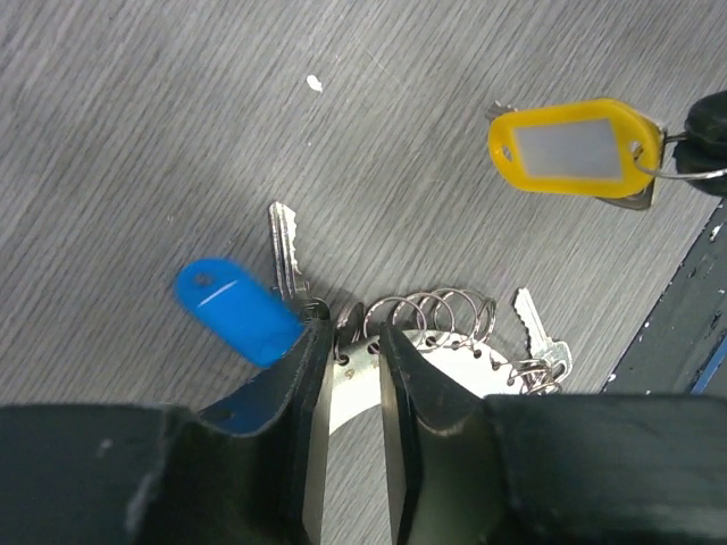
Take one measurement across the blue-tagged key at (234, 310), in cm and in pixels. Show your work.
True span: about 2.0 cm
Endpoints: (216, 333), (258, 282)
Span in pixels = sqrt((258 - 216)^2 + (333 - 282)^2) = 66 px
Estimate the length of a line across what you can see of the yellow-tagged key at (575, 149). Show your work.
True span: about 2.1 cm
Endpoints: (572, 193), (579, 103)
Span in pixels = sqrt((579 - 572)^2 + (193 - 103)^2) = 90 px
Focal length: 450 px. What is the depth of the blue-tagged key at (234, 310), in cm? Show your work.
Distance from the camera = focal length * true span / span in pixels = 450 * 2.0 / 66 = 13.6 cm
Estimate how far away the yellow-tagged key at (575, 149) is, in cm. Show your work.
Distance from the camera = focal length * true span / span in pixels = 450 * 2.1 / 90 = 10.5 cm
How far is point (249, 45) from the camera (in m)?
0.13
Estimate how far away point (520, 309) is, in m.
0.19
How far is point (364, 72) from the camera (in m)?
0.14
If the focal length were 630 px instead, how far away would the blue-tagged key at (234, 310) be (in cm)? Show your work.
Distance from the camera = focal length * true span / span in pixels = 630 * 2.0 / 66 = 19.1 cm
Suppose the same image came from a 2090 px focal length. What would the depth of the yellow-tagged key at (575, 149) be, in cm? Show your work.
Distance from the camera = focal length * true span / span in pixels = 2090 * 2.1 / 90 = 48.8 cm
